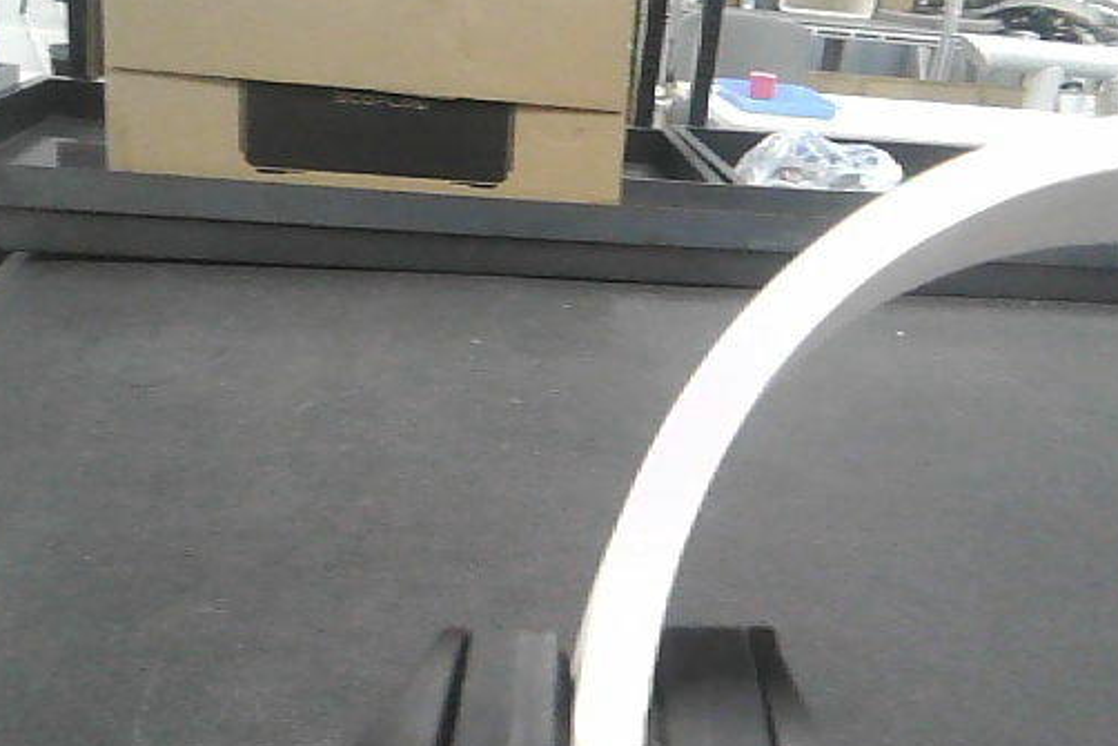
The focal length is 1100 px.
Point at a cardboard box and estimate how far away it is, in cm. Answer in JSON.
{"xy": [272, 56], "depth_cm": 95.7}
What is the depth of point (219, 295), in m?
0.932
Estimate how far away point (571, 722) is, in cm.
9.4
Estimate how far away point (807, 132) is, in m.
1.821
